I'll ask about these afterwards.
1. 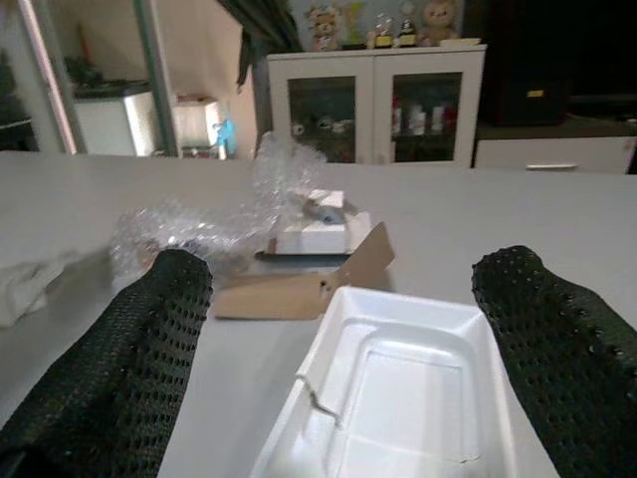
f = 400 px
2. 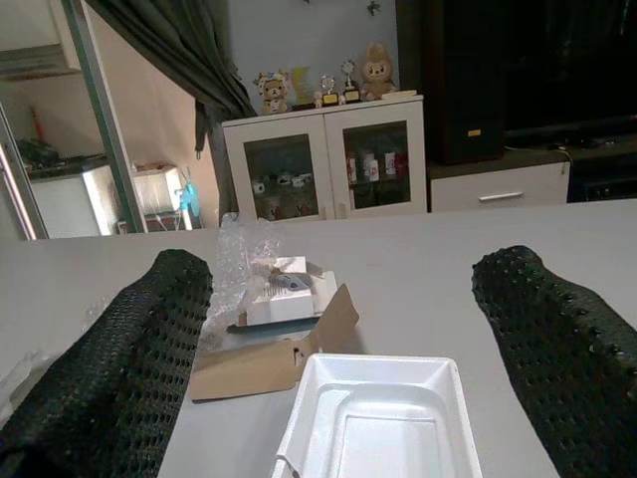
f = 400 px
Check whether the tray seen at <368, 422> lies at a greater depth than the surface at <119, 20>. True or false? false
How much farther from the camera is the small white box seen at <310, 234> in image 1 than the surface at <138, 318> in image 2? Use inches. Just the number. 11.6
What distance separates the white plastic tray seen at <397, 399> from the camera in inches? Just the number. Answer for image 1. 8.5
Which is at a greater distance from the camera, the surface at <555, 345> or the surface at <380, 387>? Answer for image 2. surface at <380, 387>
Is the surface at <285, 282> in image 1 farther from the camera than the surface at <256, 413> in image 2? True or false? true
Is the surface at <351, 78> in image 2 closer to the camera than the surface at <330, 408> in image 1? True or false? false
